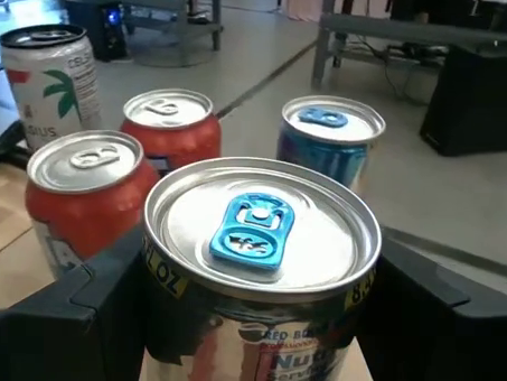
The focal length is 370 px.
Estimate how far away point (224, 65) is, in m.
3.225
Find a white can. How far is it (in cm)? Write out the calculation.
Pixel: (47, 54)
Opposite edges: (14, 93), (94, 67)
Size in the image = √((94 - 14)² + (93 - 67)²) = 84 px
True size ≈ 5.3 cm
Depth = focal length · true size / size in the image = 370 · 5.3 / 84 = 23.3 cm
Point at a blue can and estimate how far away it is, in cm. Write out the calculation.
Pixel: (332, 127)
Opposite edges: (283, 118), (368, 151)
Size in the image = √((368 - 283)² + (151 - 118)²) = 91 px
True size ≈ 4.4 cm
Depth = focal length · true size / size in the image = 370 · 4.4 / 91 = 17.9 cm
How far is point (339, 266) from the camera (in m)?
0.071
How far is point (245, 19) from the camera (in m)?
4.514
